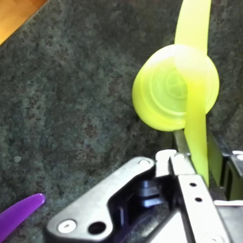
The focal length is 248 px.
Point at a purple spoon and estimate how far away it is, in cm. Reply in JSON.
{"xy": [10, 216], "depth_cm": 25.0}
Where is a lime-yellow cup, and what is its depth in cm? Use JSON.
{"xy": [173, 87], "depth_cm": 17.5}
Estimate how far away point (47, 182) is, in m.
0.25
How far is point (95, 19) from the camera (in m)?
0.25
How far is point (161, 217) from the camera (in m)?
0.26
